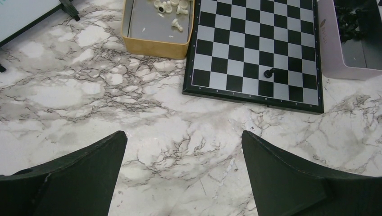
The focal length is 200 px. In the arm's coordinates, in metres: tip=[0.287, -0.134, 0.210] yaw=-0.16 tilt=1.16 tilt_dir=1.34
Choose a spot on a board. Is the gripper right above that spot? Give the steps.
Board: at (257, 45)
Going straight down, the gripper lands at: (171, 152)
Gap right in the picture ≈ 0.166 m
Gap up in the picture ≈ 0.210 m
Picture right, in the arm's axes = (cos(yaw), sin(yaw)) = (cos(-0.16), sin(-0.16)) = (0.987, -0.159)
Picture up, in the arm's axes = (-sin(yaw), cos(yaw)) = (0.159, 0.987)
Move = gap right × picture right + gap up × picture up = 0.166 × (0.987, -0.159) + 0.210 × (0.159, 0.987) = (0.197, 0.181) m
Target = tip + move = (0.287, -0.134) + (0.197, 0.181) = (0.484, 0.047) m
Distance to move = √(0.197² + 0.181²) = 0.268 m
Lined up (within 0.02 m)? 0.268 ≥ 0.02, so no
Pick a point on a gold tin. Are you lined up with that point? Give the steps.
Gold tin: at (155, 44)
Going straight down, the gripper lands at: (171, 152)
Gap right in the picture ≈ -0.033 m
Gap up in the picture ≈ 0.178 m
Picture right, in the arm's axes = (cos(yaw), sin(yaw)) = (cos(-0.16), sin(-0.16)) = (0.987, -0.159)
Picture up, in the arm's axes = (-sin(yaw), cos(yaw)) = (0.159, 0.987)
Move = gap right × picture right + gap up × picture up = -0.033 × (0.987, -0.159) + 0.178 × (0.159, 0.987) = (-0.004, 0.181) m
Target = tip + move = (0.287, -0.134) + (-0.004, 0.181) = (0.283, 0.047) m
Distance to move = √((-0.004)² + 0.181²) = 0.181 m
Lined up (within 0.02 m)? 0.181 ≥ 0.02, so no
